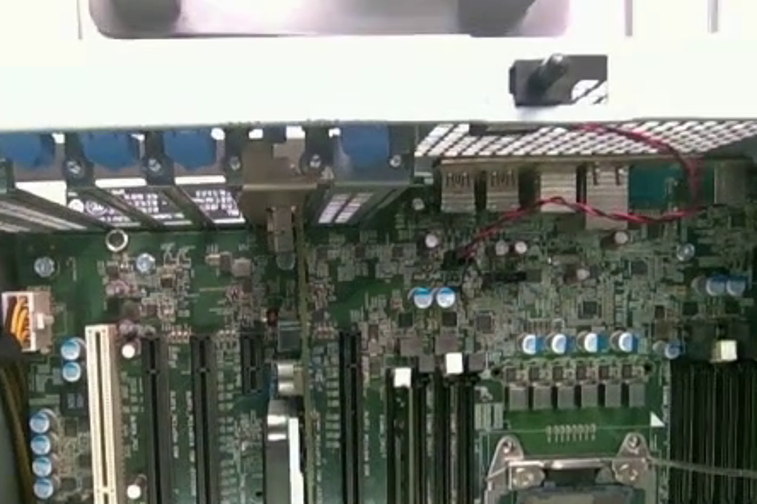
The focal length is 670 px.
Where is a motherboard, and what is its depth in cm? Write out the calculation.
Position in the image: (439, 389)
Opposite edges: (32, 418), (670, 397)
Apparent size = sqrt((670 - 32)^2 + (418 - 397)^2) = 638 px
Actual size ≈ 27.0 cm
Distance from the camera = focal length * actual size / apparent size = 670 * 27.0 / 638 = 28.4 cm
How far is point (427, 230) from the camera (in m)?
0.28
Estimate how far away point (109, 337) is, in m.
0.27
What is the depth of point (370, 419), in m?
0.28
